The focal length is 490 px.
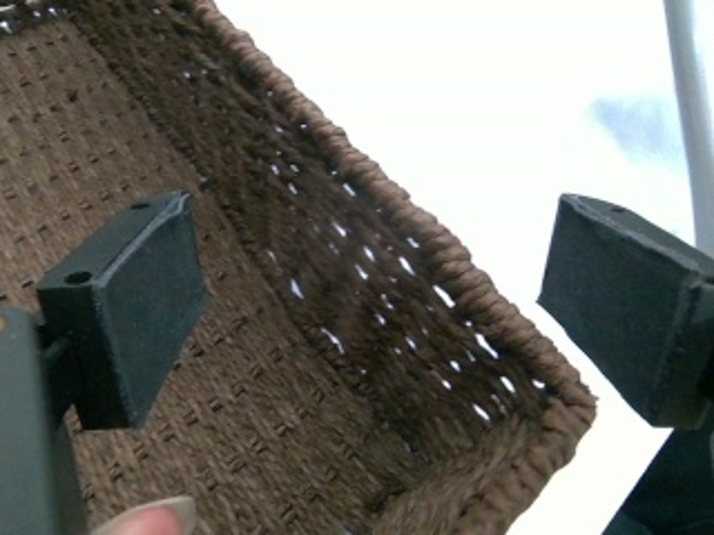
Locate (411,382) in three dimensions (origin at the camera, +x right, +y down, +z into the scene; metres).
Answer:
(0.020, 0.041, 0.175)

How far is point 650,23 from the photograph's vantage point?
1.450 feet

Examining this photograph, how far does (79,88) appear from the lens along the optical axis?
0.286 m

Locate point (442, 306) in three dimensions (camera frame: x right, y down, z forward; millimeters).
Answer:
(24, 11, 135)

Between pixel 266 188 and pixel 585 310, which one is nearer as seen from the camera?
pixel 585 310

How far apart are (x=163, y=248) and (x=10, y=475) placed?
0.049m

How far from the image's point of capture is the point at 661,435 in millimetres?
239

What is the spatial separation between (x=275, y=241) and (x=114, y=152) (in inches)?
4.74

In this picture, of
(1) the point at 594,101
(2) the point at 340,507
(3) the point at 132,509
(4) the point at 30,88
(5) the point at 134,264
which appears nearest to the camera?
(5) the point at 134,264

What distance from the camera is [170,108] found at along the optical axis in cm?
25.4

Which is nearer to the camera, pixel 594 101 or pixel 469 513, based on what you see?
pixel 469 513

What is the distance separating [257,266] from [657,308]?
19.3cm

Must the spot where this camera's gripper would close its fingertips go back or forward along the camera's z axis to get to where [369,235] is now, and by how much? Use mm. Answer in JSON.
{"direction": "forward", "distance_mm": 42}

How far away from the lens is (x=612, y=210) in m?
0.096

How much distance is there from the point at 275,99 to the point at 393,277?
0.222 ft

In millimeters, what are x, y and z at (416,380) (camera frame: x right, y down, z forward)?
(21, 40, 172)

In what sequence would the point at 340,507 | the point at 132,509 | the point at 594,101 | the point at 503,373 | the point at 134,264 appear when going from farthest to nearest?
the point at 594,101 → the point at 340,507 → the point at 132,509 → the point at 503,373 → the point at 134,264

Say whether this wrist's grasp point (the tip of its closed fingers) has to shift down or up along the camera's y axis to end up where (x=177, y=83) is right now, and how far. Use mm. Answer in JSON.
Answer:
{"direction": "up", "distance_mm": 82}

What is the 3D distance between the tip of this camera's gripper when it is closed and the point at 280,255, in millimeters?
124

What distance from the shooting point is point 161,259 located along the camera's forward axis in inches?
3.49

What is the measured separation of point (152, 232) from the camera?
3.34 inches

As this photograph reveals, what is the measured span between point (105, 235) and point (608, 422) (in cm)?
24.0

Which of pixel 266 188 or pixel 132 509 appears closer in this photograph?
pixel 132 509

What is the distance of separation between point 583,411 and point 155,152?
25.2cm

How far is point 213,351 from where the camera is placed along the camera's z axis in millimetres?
219

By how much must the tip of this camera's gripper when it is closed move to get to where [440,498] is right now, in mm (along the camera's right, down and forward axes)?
(20, 67, 22)

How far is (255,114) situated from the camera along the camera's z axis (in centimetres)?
17.2
